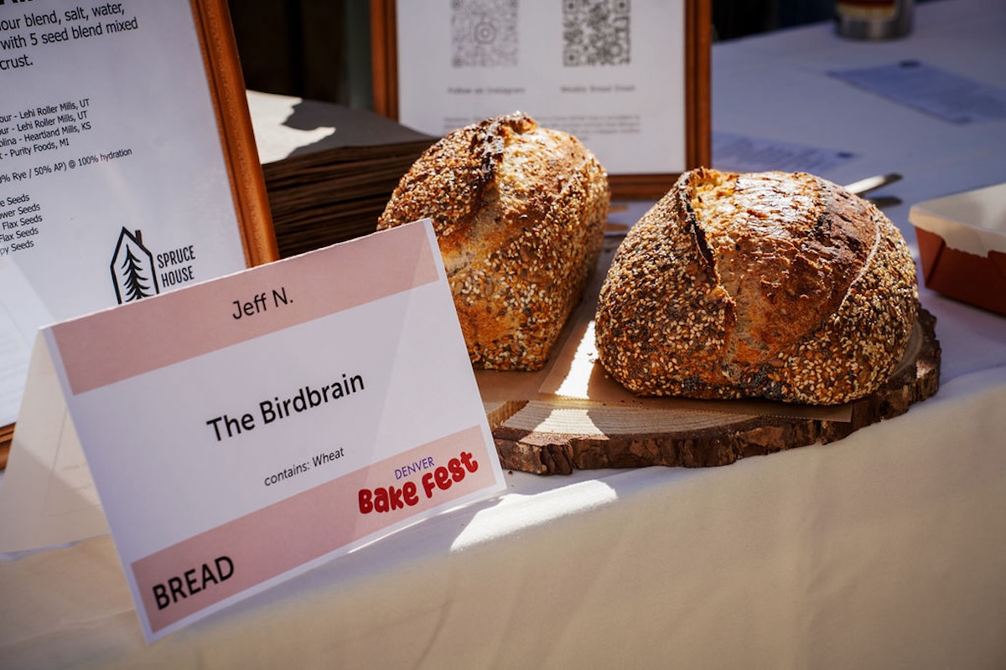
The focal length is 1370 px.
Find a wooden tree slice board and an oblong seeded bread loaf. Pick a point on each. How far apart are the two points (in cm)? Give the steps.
Wooden tree slice board: pixel (691, 430), depth: about 57.9 cm
Oblong seeded bread loaf: pixel (759, 292), depth: about 58.2 cm
Gap across the image: about 6.5 cm
Depth gap = 58.2 - 57.9 = 0.3 cm
Straight-line distance = sqrt(gap across the image^2 + depth gap^2) = sqrt(6.5^2 + 0.3^2) = 6.5 cm
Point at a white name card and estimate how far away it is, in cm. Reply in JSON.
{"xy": [275, 418], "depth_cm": 51.0}
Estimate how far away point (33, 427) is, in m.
0.500
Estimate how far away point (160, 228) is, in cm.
59.8
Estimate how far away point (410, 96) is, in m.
0.864
